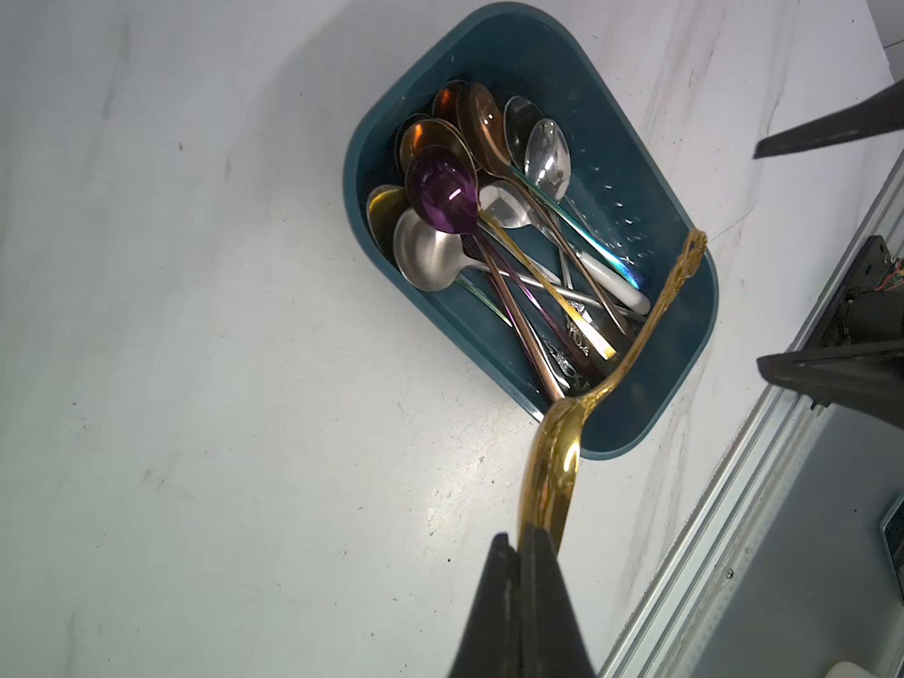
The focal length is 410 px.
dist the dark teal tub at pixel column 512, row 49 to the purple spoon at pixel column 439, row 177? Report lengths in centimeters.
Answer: Somewhere around 8.2 cm.
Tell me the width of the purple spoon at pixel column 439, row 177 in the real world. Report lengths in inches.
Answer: Approximately 1.5 in.
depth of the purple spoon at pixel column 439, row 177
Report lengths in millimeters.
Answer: Maybe 216 mm.
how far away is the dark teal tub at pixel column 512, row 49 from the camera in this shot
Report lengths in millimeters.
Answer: The dark teal tub at pixel column 512, row 49 sits about 229 mm away.
